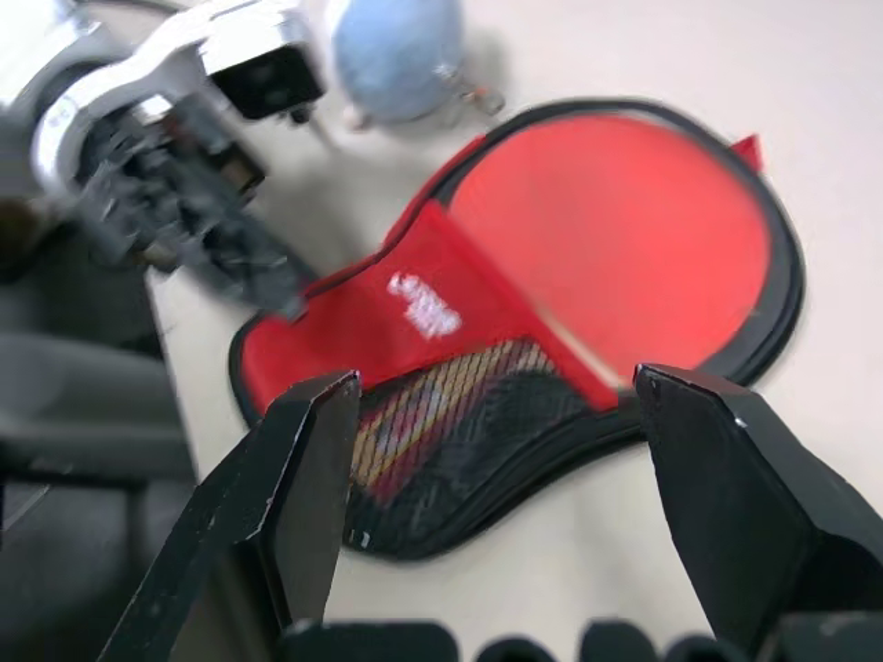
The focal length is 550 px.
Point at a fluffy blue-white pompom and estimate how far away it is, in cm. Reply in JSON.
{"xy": [396, 47], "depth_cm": 26.5}
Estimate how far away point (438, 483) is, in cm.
20.0
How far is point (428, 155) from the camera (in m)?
0.292
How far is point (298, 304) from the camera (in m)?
0.194
